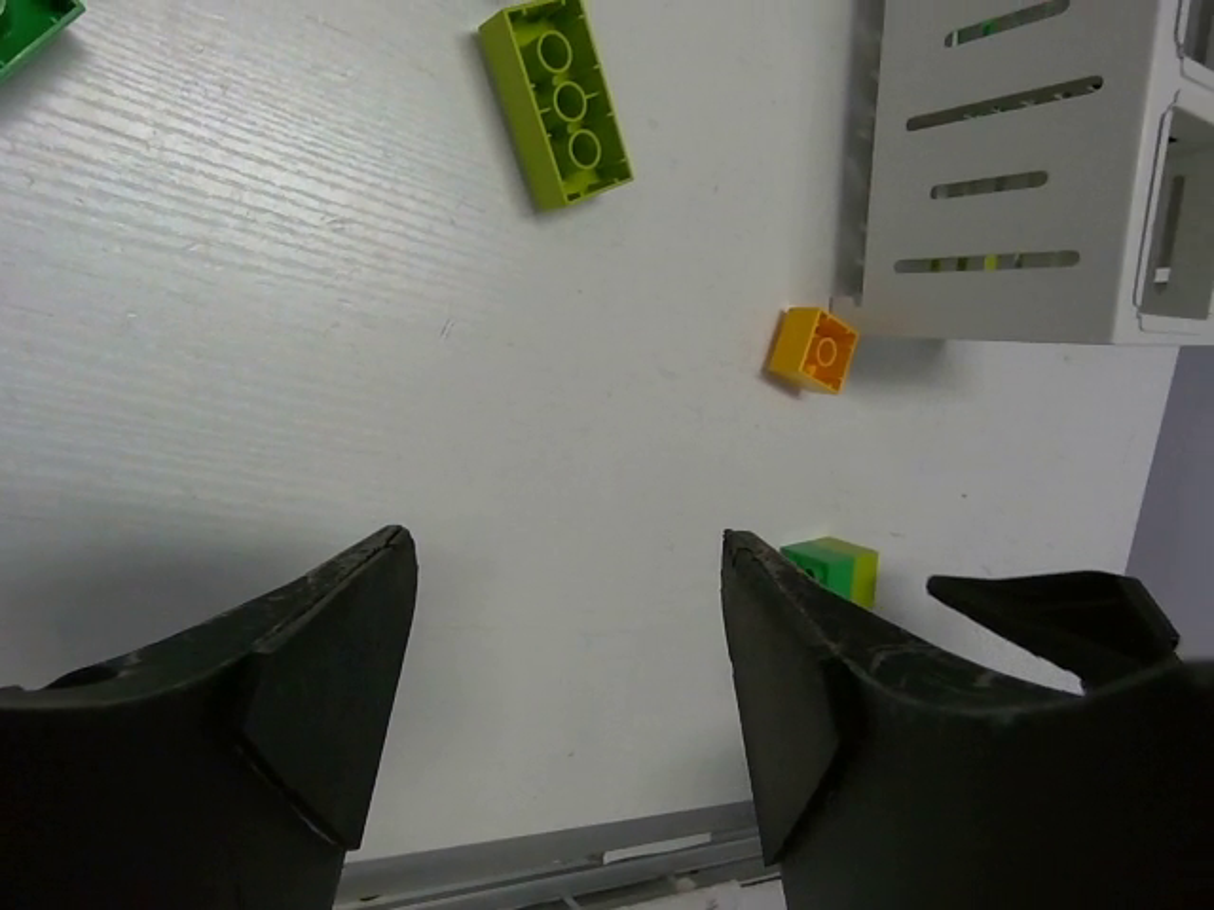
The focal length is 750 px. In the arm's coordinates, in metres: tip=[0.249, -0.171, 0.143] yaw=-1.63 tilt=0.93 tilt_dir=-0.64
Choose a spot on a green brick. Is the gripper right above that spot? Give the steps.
Green brick: pixel (537, 46)
Going straight down, the gripper lands at: (350, 465)
Error right in the picture ≈ 0.058 m
Error up in the picture ≈ 0.138 m
Picture right, in the arm's axes = (cos(yaw), sin(yaw)) = (cos(-1.63), sin(-1.63)) = (-0.059, -0.998)
Picture up, in the arm's axes = (-sin(yaw), cos(yaw)) = (0.998, -0.059)
Move = error right × picture right + error up × picture up = 0.058 × (-0.059, -0.998) + 0.138 × (0.998, -0.059) = (0.134, -0.066) m
New position = tip + move = (0.249, -0.171) + (0.134, -0.066) = (0.383, -0.237) m
Distance to move = √(0.134² + (-0.066)²) = 0.149 m
Lined up (within 0.02 m)? 0.149 ≥ 0.02, so no
